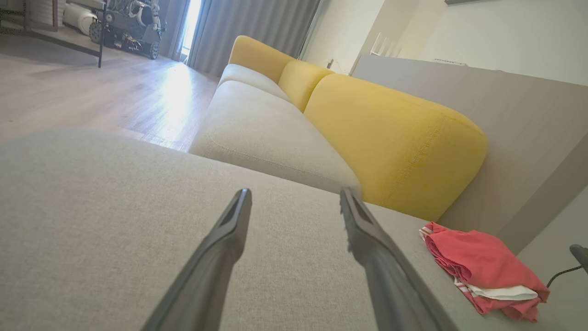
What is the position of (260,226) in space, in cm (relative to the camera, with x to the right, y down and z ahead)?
(-4.5, 6.9, 30.5)

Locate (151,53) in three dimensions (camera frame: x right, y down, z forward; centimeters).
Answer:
(-171.4, -147.2, 263.6)

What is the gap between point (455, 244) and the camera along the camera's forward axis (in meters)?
0.418

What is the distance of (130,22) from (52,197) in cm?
325.8

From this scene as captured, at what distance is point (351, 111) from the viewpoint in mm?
1068

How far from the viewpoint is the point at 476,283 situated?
0.355 m

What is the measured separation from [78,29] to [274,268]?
362.6 cm

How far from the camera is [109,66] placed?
71.00 inches

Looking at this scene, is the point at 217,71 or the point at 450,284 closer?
the point at 450,284

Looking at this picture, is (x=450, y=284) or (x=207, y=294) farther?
(x=450, y=284)

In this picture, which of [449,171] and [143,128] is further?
[143,128]

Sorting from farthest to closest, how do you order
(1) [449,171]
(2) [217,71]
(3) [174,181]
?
(2) [217,71], (1) [449,171], (3) [174,181]

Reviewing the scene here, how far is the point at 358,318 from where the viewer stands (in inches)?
9.52

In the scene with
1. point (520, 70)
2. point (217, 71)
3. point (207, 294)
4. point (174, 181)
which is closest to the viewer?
point (207, 294)

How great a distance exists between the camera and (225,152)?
593mm

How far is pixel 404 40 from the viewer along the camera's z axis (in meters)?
1.741

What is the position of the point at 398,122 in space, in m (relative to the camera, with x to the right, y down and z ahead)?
(0.364, -0.183, 0.775)

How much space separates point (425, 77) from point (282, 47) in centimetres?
279.5

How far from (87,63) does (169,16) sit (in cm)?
171.7

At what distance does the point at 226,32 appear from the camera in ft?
10.237

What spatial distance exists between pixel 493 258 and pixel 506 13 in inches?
53.82

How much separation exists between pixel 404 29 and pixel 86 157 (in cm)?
218.1

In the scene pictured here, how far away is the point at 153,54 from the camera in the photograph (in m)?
2.654
